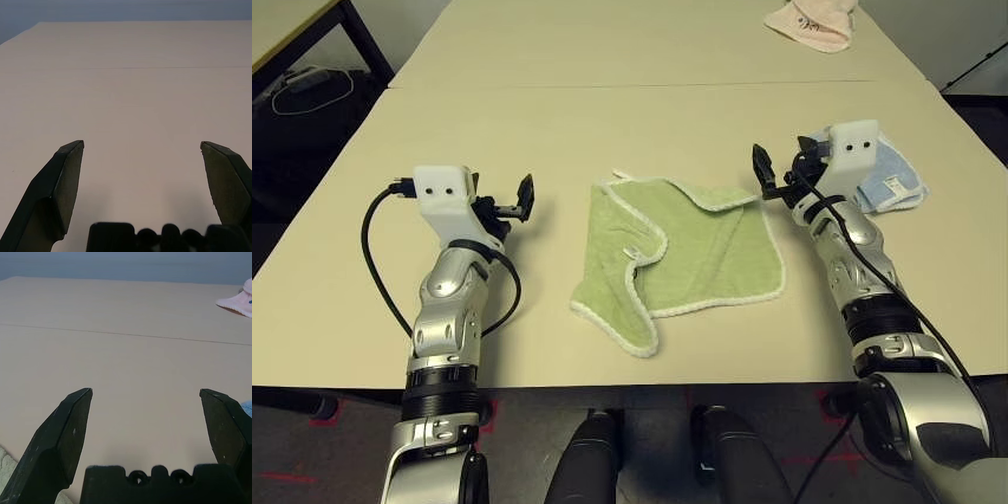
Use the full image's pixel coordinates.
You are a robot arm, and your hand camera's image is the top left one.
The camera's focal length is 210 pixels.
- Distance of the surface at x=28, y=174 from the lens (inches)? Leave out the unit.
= 7.7
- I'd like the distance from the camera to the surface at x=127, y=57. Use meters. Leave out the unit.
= 0.482
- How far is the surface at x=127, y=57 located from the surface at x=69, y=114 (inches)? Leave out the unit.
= 10.2
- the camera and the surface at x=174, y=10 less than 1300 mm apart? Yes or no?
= yes
